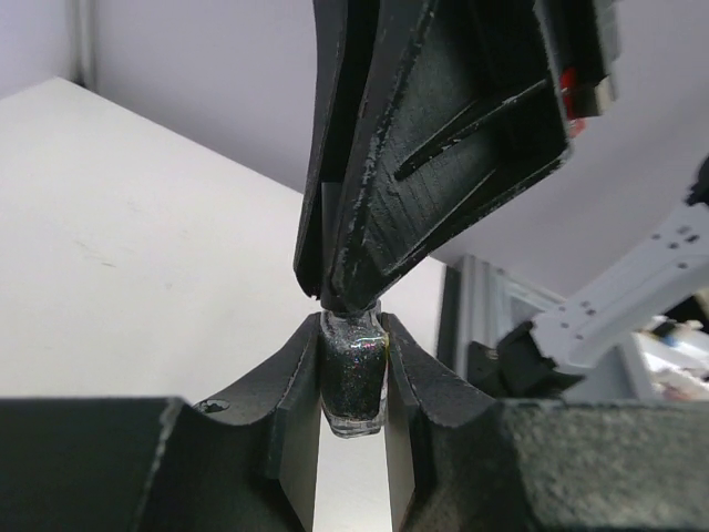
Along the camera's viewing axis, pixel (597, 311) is 414 mm out.
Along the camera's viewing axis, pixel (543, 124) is 124 mm out.
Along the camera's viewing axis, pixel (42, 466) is 31 mm out.
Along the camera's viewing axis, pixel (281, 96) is 691 mm out.
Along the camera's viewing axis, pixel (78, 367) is 408 mm out.
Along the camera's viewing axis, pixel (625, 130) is 610 mm out.
